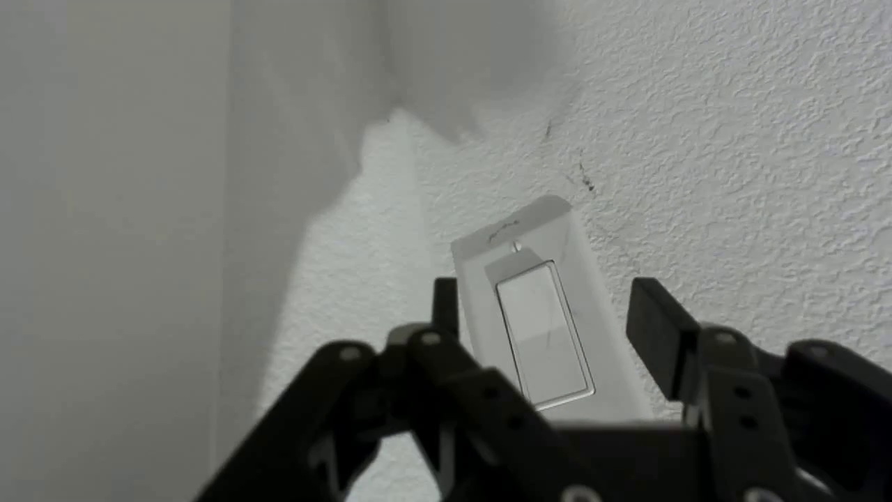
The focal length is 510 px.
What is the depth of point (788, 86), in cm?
22.0
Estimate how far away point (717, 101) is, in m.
0.235
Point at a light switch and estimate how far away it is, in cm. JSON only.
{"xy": [543, 337], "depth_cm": 24.4}
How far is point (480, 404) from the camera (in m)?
0.092
